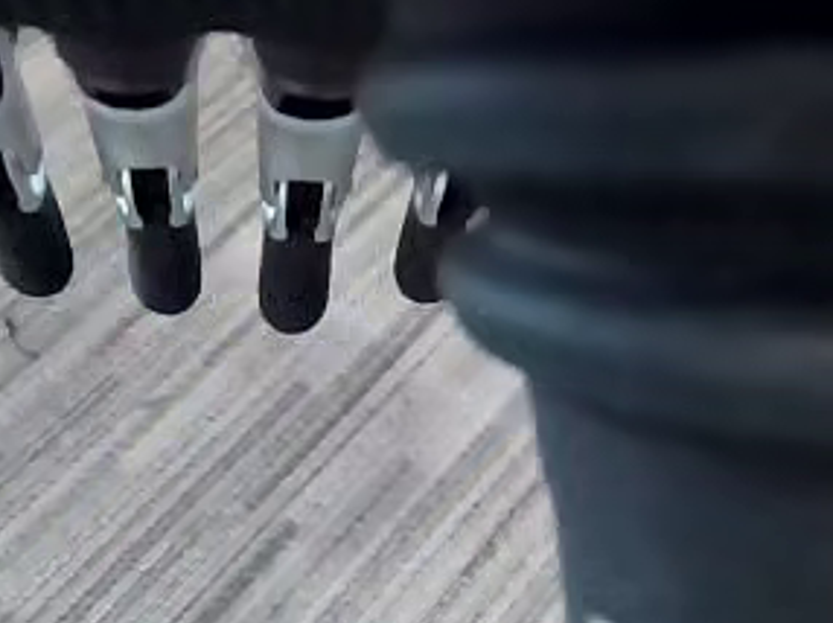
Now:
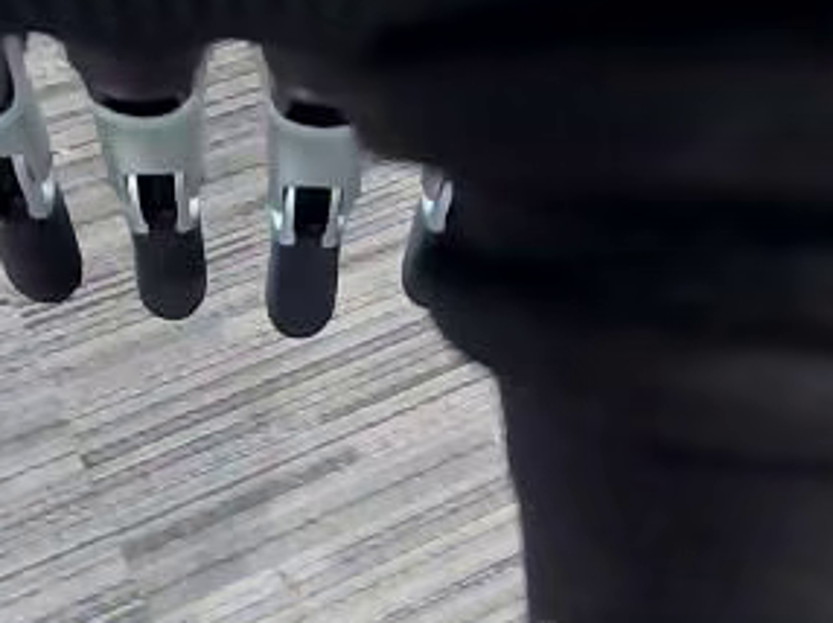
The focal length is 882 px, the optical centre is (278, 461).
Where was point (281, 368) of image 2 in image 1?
[190, 477]
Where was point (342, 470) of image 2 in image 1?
[286, 546]
